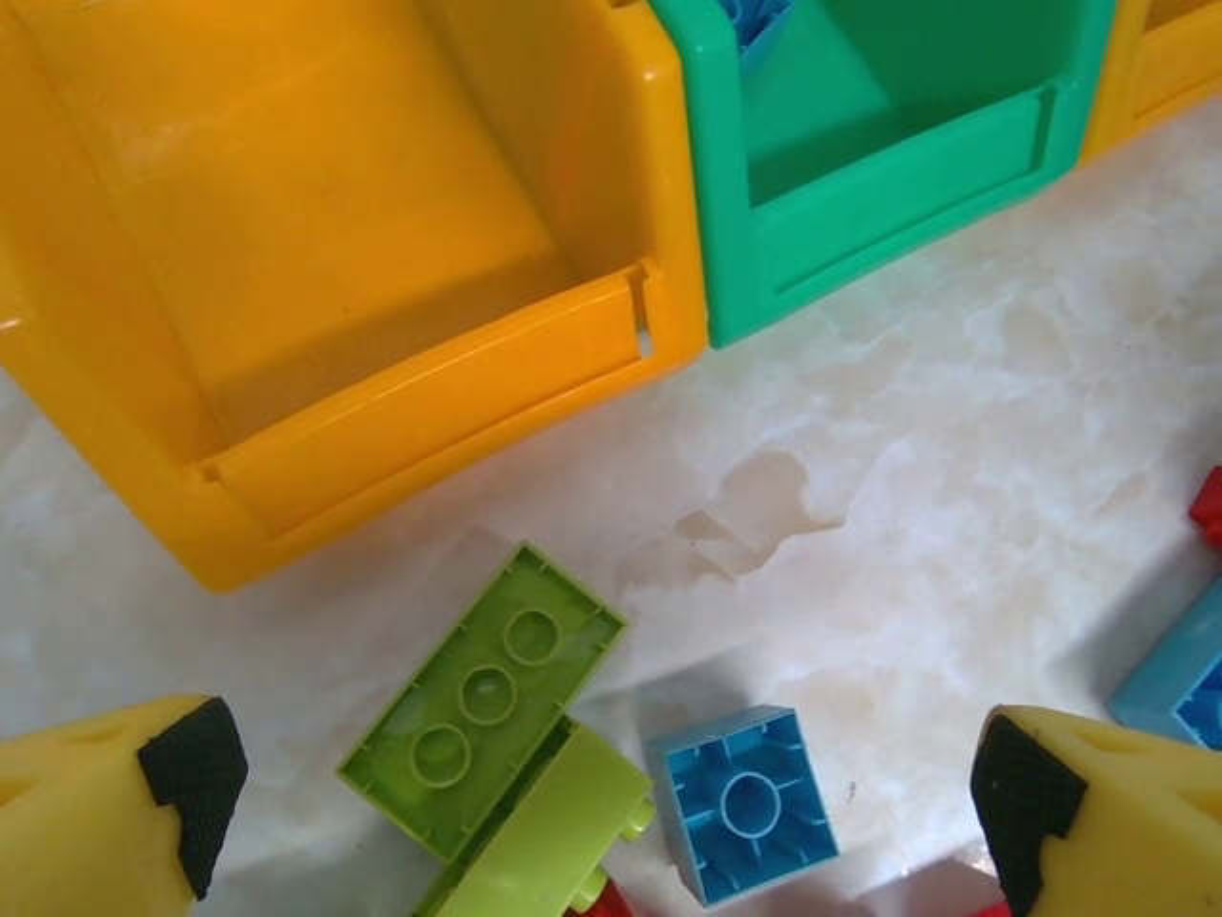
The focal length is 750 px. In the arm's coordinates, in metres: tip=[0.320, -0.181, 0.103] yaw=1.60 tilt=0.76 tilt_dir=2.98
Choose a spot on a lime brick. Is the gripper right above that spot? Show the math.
Lime brick: at (487, 698)
Spot straight below the gripper: (539, 716)
Offset right in the image ≈ -0.012 m
Offset up in the image ≈ 0.004 m
Image right, in the arm's axes = (cos(yaw), sin(yaw)) = (cos(1.60), sin(1.60)) = (-0.029, 1.000)
Image up, in the arm's axes = (-sin(yaw), cos(yaw)) = (-1.000, -0.029)
Move = offset right × image right + offset up × image up = -0.012 × (-0.029, 1.000) + 0.004 × (-1.000, -0.029) = (-0.004, -0.012) m
Target = tip + move = (0.320, -0.181) + (-0.004, -0.012) = (0.316, -0.193) m
Length of the move = √((-0.004)² + (-0.012)²) = 0.013 m
Lined up (within 0.02 m)? 0.013 < 0.02, so yes
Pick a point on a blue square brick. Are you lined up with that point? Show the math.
Blue square brick: at (745, 803)
Spot straight below the gripper: (539, 716)
Offset right in the image ≈ 0.046 m
Offset up in the image ≈ -0.017 m
Image right, in the arm's axes = (cos(yaw), sin(yaw)) = (cos(1.60), sin(1.60)) = (-0.029, 1.000)
Image up, in the arm's axes = (-sin(yaw), cos(yaw)) = (-1.000, -0.029)
Move = offset right × image right + offset up × image up = 0.046 × (-0.029, 1.000) + (-0.017) × (-1.000, -0.029) = (0.016, 0.046) m
Target = tip + move = (0.320, -0.181) + (0.016, 0.046) = (0.336, -0.135) m
Length of the move = √(0.016² + 0.046²) = 0.049 m
Lined up (within 0.02 m)? 0.049 ≥ 0.02, so no
